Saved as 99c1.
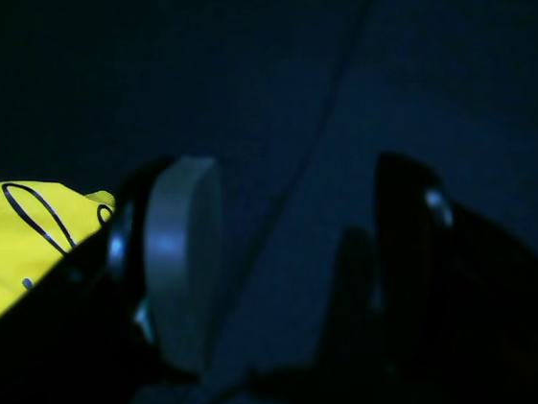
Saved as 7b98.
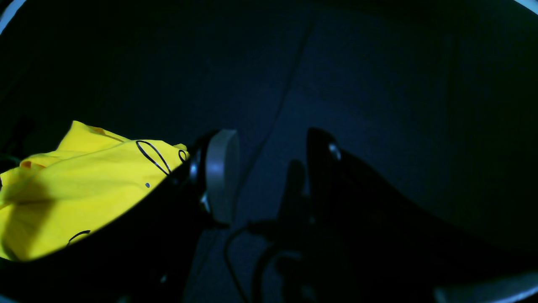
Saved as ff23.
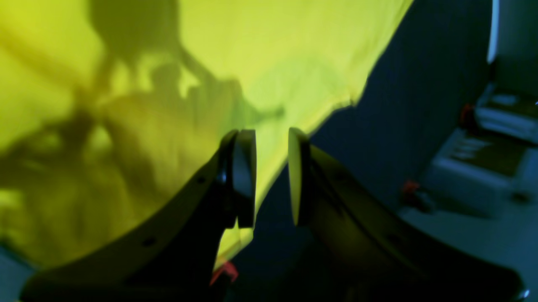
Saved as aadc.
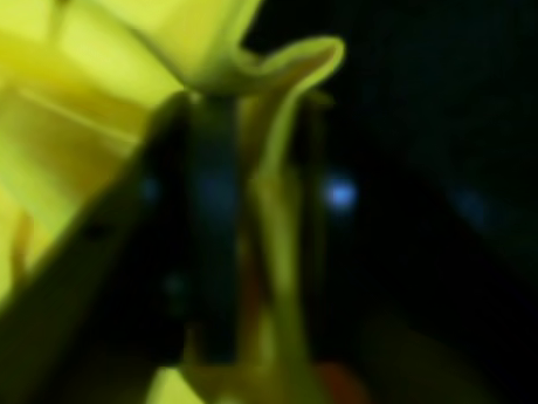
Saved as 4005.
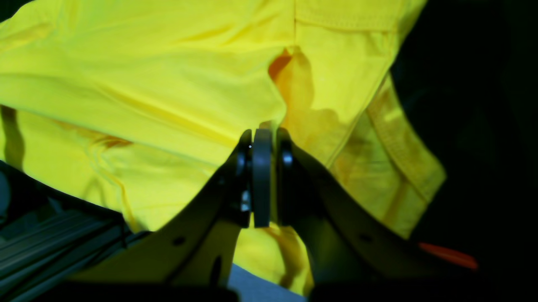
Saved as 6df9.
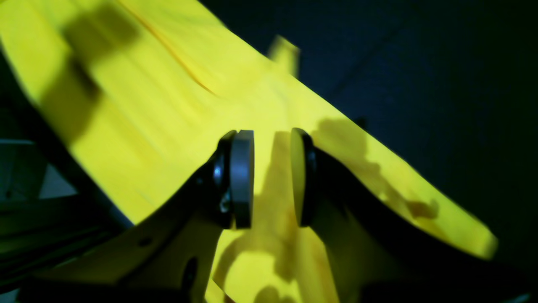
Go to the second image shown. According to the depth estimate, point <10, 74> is 0.37 metres from the camera.
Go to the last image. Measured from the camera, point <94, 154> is 0.23 metres away.
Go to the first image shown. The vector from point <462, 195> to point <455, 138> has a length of 0.04 metres.
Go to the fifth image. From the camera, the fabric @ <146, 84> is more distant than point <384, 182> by 0.03 metres.
